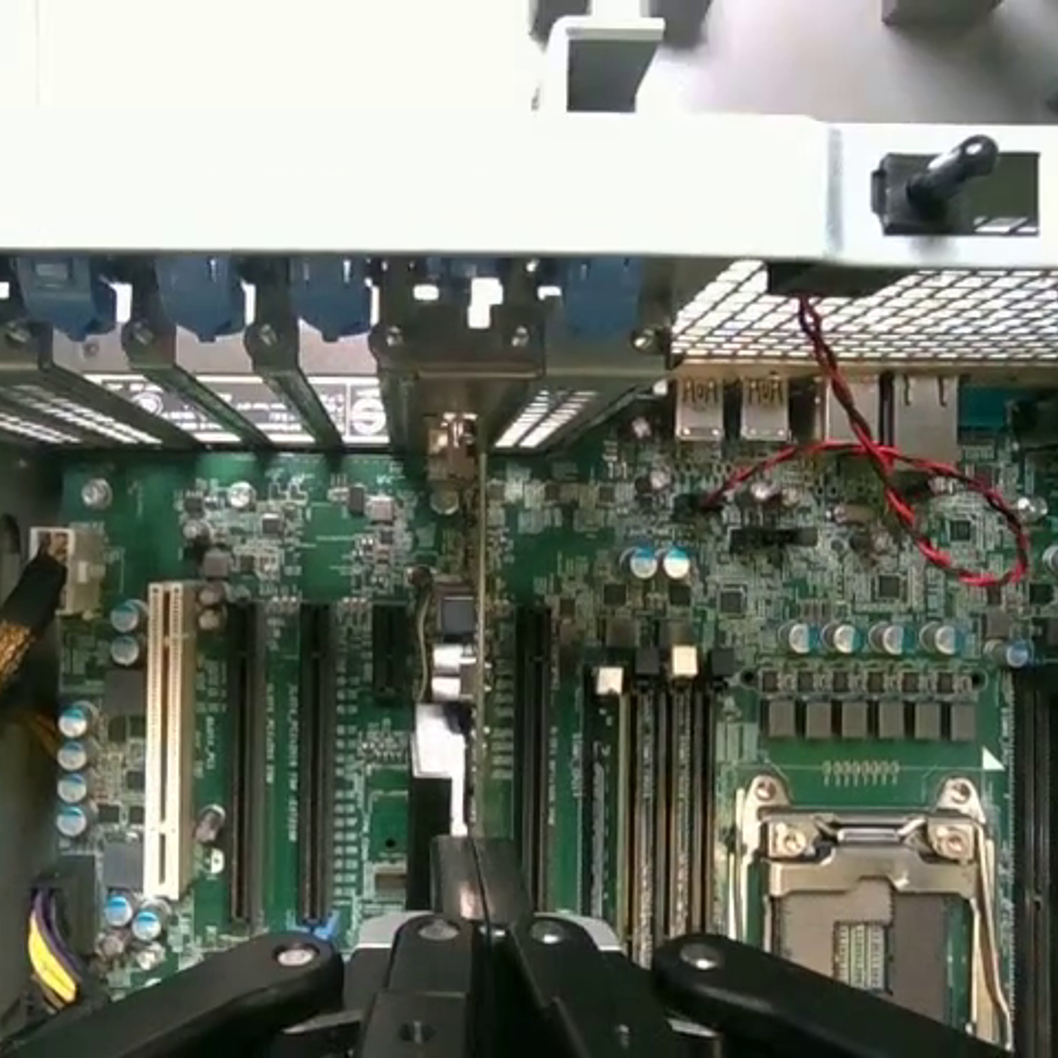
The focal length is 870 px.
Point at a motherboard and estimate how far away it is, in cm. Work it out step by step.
Pixel: (739, 717)
Edge pixels: (60, 676), (1029, 719)
Apparent size = √((1029 − 60)² + (719 − 676)²) = 970 px
Actual size ≈ 28.0 cm
Depth = focal length × actual size ÷ apparent size = 870 × 28.0 ÷ 970 = 25.1 cm
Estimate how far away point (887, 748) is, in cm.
24.8
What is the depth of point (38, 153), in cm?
10.0
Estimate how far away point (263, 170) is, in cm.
10.1
